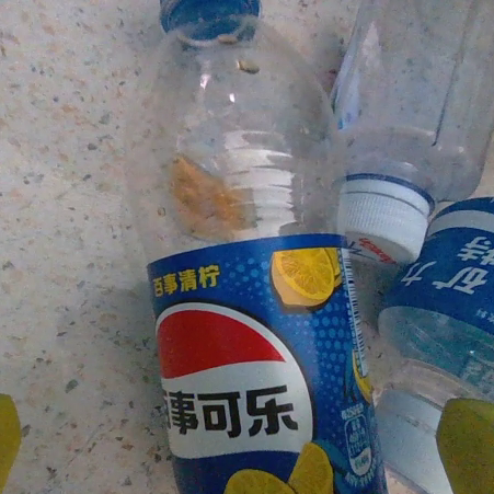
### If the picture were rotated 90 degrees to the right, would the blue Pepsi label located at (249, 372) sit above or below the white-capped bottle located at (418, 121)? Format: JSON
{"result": "above"}

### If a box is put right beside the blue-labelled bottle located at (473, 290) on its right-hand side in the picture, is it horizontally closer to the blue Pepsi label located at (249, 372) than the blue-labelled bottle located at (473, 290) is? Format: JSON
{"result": "no"}

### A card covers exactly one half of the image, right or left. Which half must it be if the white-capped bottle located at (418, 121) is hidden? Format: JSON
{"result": "right"}

